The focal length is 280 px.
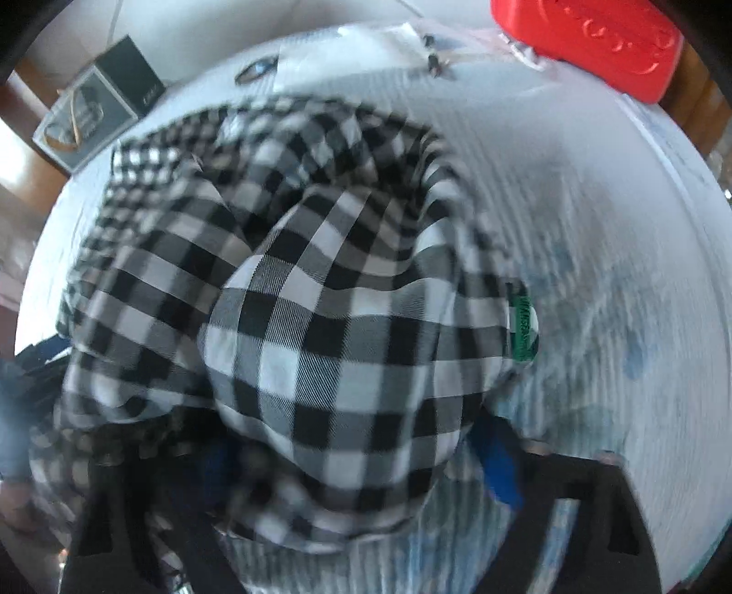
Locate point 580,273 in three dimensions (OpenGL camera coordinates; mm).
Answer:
(140, 24, -138)

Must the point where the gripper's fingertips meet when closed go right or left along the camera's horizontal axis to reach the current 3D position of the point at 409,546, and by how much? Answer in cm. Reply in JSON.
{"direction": "right", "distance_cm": 2.6}

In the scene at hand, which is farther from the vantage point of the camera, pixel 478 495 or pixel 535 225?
pixel 535 225

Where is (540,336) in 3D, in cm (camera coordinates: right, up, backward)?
(10.0, -1.3, -13.4)

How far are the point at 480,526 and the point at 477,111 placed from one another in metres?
0.302

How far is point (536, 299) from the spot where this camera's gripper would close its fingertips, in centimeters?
10.9

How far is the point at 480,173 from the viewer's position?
0.165 metres

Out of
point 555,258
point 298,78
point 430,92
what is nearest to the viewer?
point 555,258

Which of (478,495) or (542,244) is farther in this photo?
(542,244)

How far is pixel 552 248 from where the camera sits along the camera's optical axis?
0.145m

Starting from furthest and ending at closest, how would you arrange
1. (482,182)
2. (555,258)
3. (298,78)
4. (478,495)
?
(298,78)
(482,182)
(555,258)
(478,495)

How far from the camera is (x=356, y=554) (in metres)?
0.117

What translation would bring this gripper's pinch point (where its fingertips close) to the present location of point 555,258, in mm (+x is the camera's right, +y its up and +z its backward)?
(120, 70, -14)

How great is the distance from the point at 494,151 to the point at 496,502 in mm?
231

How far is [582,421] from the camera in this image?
0.117 m

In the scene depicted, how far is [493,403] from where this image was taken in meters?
0.129

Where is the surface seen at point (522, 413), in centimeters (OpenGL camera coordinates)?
(8.6, -5.4, -12.5)

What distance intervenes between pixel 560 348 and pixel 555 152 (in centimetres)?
16.2

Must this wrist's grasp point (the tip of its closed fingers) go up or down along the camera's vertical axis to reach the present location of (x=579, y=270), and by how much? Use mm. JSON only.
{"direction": "up", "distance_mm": 63}

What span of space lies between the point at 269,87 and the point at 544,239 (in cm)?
32.3

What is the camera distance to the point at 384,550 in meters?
0.116

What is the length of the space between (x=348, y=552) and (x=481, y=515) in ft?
0.253

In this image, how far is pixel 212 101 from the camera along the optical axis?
258 mm

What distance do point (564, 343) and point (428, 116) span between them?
0.644ft

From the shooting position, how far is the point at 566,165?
0.520 ft

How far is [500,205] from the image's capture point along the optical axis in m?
0.157
